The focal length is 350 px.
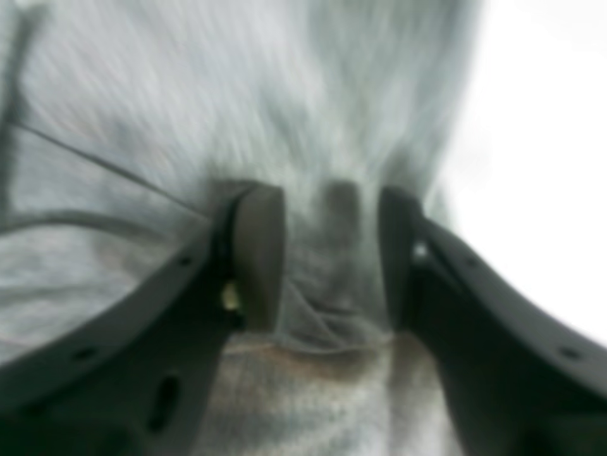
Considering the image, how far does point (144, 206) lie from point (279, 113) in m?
0.049

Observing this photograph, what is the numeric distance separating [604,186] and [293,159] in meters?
0.108

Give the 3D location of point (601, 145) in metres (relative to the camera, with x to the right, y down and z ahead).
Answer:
(0.103, -0.029, 0.111)

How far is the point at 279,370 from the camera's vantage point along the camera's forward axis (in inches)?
4.38

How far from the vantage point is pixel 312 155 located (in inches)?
4.04

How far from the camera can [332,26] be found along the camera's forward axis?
4.05 inches

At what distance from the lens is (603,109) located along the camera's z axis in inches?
4.33

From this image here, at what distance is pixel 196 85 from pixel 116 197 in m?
0.041

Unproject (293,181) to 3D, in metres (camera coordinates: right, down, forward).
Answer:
(-0.003, -0.014, 0.104)

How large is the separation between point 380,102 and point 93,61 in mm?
89

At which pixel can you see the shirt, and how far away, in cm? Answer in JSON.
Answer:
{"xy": [177, 95], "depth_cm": 10.5}

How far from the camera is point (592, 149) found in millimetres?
111

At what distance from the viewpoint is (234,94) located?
10.3 cm

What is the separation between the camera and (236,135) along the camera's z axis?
0.104 metres

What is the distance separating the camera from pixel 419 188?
104 mm
